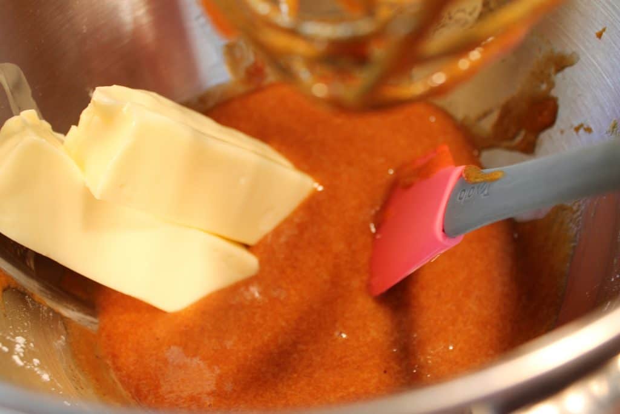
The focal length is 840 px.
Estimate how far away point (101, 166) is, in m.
0.27
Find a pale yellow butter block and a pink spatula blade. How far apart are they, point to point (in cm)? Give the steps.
Pale yellow butter block: at (183, 165), depth ≈ 28.5 cm
Pink spatula blade: at (412, 230), depth ≈ 29.1 cm
Difference across the image ≈ 8.1 cm
Depth difference = 29.1 - 28.5 = 0.6 cm
Distance = sqrt(difference across the image^2 + depth difference^2) = sqrt(8.1^2 + 0.6^2) = 8.1 cm
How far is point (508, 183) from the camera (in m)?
0.26
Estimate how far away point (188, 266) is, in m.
0.29
